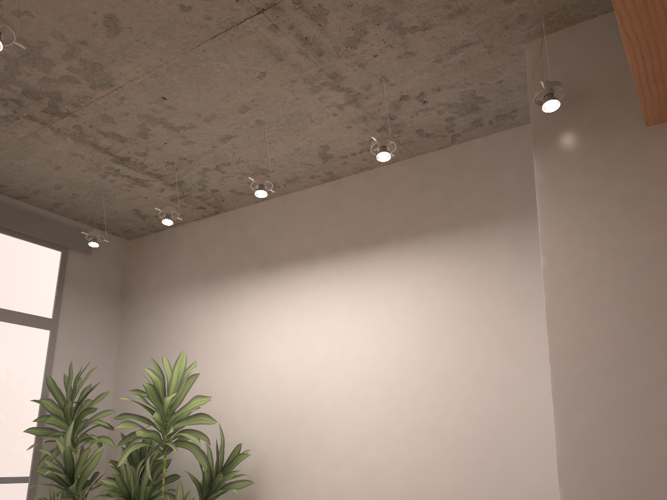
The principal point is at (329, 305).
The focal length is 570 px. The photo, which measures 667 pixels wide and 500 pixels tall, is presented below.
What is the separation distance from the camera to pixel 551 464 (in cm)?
297

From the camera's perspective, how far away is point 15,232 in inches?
181

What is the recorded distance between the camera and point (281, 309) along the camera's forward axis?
424 centimetres

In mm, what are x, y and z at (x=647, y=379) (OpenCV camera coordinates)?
(1204, 281, 2178)

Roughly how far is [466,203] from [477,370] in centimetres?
104

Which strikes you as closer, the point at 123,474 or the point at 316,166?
the point at 123,474

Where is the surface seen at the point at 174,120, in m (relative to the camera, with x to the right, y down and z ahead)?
(-0.94, -1.12, 3.49)

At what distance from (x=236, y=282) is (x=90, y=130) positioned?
5.01 feet

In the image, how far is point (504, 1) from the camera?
2523 millimetres

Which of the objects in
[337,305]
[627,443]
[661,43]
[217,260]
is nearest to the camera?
[661,43]

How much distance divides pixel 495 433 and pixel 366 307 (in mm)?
1163

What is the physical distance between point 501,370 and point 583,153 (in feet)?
4.12

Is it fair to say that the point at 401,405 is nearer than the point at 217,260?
Yes

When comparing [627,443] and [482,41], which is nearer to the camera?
[627,443]

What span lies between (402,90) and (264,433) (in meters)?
2.45

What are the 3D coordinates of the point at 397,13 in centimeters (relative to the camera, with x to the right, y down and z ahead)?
(31, -133, 260)

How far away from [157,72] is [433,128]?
1623 millimetres

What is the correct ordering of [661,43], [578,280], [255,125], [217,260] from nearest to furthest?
[661,43] → [578,280] → [255,125] → [217,260]

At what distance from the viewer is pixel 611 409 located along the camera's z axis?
2226 millimetres

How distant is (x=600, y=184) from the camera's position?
2430mm

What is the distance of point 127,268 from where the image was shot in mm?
5452

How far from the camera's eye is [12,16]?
2669 millimetres

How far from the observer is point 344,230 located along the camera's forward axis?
4.07 m
